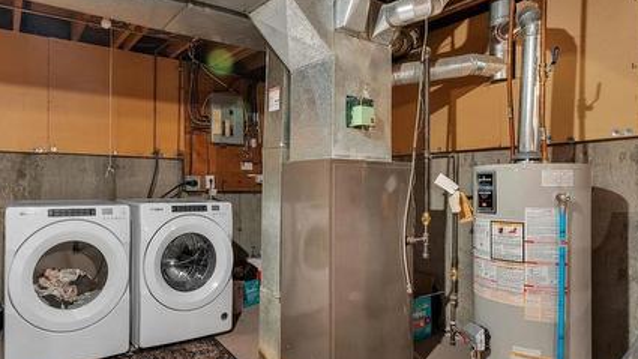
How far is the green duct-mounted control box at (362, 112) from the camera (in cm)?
216.2
